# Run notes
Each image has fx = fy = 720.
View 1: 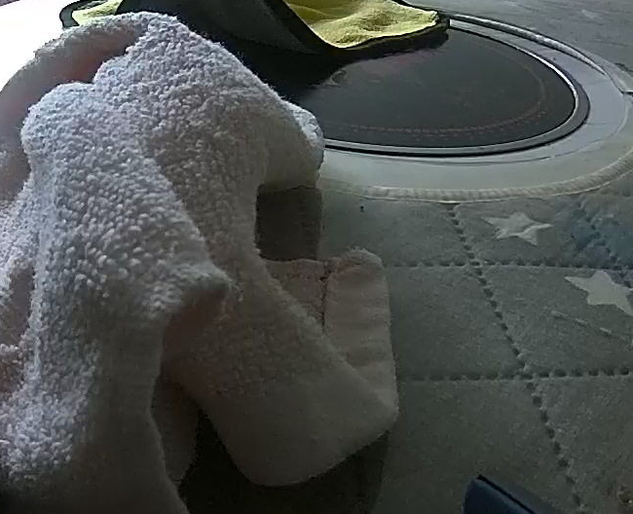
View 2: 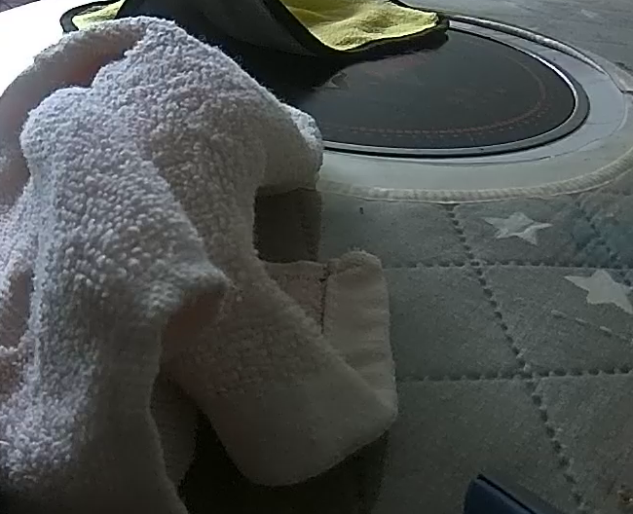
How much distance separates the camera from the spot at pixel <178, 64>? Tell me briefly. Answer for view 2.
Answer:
That's 15.0 cm.
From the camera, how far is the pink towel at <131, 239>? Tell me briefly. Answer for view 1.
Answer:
It's about 10.9 cm away.
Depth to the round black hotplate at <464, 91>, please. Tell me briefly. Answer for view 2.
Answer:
37.5 cm from the camera.
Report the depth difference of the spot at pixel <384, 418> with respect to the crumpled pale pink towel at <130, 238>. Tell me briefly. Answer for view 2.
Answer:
Looks like 5.0 cm.
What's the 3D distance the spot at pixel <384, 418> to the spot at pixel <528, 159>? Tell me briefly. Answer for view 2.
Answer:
Around 18.1 cm.
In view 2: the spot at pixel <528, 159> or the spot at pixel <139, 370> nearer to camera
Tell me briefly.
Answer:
The spot at pixel <139, 370> is closer to the camera.
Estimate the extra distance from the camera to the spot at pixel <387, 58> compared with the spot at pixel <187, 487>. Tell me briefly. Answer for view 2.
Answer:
Approximately 26.6 cm.
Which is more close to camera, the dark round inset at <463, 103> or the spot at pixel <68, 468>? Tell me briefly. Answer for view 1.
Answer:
I'd say the spot at pixel <68, 468>.
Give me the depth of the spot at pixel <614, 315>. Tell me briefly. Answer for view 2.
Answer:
Estimated at 21.1 cm.
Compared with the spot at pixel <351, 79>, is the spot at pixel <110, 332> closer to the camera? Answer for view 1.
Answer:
Yes
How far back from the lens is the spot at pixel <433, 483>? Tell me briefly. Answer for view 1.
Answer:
I'd say 15.7 cm.
